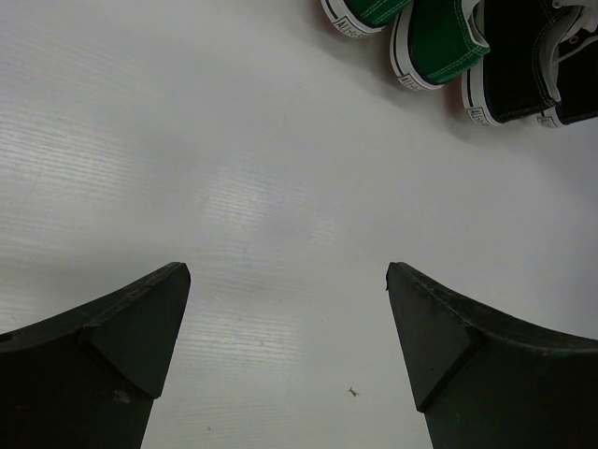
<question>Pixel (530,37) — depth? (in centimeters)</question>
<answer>Estimated at 33.2 centimeters.</answer>
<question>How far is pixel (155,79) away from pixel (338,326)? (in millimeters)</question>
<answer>I'd say 259 millimeters.</answer>
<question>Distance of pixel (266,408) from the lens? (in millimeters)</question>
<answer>Looks like 314 millimeters.</answer>
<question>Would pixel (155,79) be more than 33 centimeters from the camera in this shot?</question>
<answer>no</answer>
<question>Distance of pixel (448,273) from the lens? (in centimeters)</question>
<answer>Depth: 41.8 centimeters.</answer>
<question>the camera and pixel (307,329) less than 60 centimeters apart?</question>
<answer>yes</answer>
